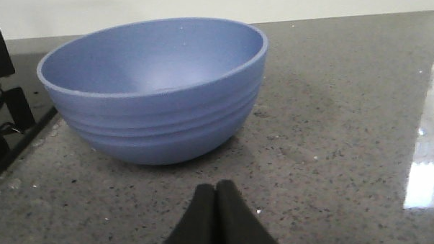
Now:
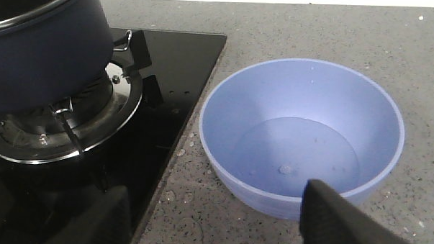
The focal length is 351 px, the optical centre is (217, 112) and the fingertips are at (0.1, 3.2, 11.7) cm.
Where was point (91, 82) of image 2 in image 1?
out of view
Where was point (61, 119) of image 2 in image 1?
out of view
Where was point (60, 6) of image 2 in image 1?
out of view
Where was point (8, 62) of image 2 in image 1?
out of view
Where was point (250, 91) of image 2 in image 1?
[112, 55]
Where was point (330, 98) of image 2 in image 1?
[203, 52]
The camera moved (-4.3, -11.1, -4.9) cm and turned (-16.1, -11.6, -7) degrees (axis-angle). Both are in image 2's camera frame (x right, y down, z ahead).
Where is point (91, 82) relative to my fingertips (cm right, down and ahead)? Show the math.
In image 1: out of view, so can't triangulate
Depth by eye ≈ 33.4 cm
Right of the camera = (x - centre x) * depth / focal length = (91 - 217) * 33.4 / 351 = -12.0 cm
Down from the camera = (y - centre y) * depth / focal length = (82 - 112) * 33.4 / 351 = -2.9 cm
From the fingertips = (right, down, depth) - fingertips = (-12.0, -2.9, 33.4) - (0.1, 3.2, 11.7) = (-12.1, -6.1, 21.7) cm
Would closing now pinch that exact spot? no
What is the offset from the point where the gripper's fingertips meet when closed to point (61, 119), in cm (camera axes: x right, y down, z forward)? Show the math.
In image 1: out of view, so can't triangulate
Depth by eye ≈ 31.9 cm
Right of the camera ≈ -14.0 cm
Down from the camera ≈ 0.6 cm
From the fingertips = (right, down, depth) - fingertips = (-14.0, 0.6, 31.9) - (0.1, 3.2, 11.7) = (-14.1, -2.6, 20.2) cm
Would closing now pinch that exact spot? no
